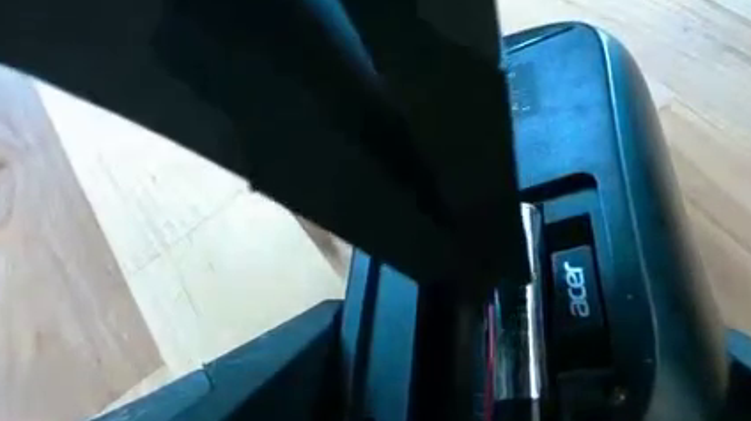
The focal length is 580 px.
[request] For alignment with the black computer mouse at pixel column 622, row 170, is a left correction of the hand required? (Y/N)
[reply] N
